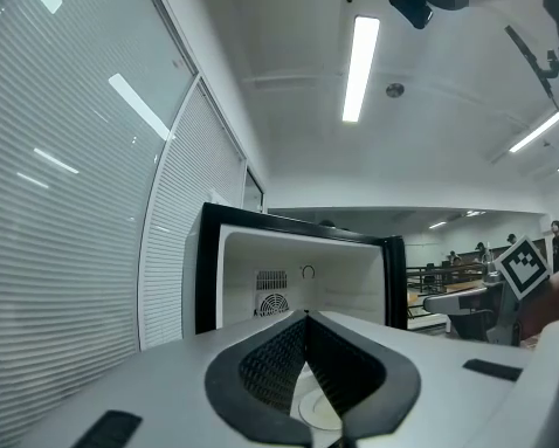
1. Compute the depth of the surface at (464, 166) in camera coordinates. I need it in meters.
~2.332 m
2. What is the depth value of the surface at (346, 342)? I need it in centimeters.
~6.8 cm
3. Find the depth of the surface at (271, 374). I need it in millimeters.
~73 mm
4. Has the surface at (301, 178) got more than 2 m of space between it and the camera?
Yes
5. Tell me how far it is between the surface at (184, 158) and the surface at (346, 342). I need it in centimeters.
~122.8 cm
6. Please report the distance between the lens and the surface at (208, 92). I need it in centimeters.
~115.2 cm
